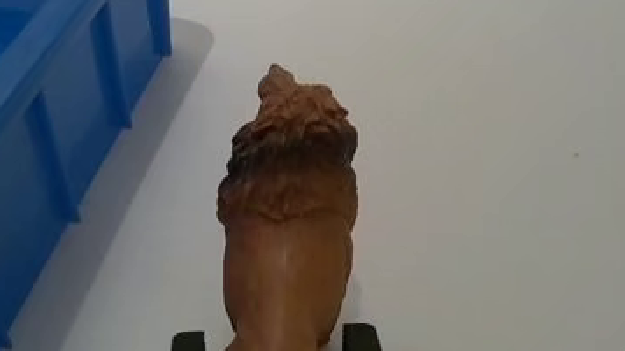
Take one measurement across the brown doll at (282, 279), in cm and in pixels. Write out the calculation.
Real span ≈ 3.0 cm
Edge pixels: (223, 279), (348, 279)
Span in pixels = 348 - 223 = 125 px
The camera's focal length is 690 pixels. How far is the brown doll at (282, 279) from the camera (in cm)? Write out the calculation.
Depth = focal length × real span / span in pixels = 690 × 3.0 / 125 = 16.6 cm
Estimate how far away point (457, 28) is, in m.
0.309
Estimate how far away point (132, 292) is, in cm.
20.7
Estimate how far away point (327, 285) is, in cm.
16.2
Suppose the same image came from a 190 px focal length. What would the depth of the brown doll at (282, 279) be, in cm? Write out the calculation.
Depth = focal length × real span / span in pixels = 190 × 3.0 / 125 = 4.6 cm
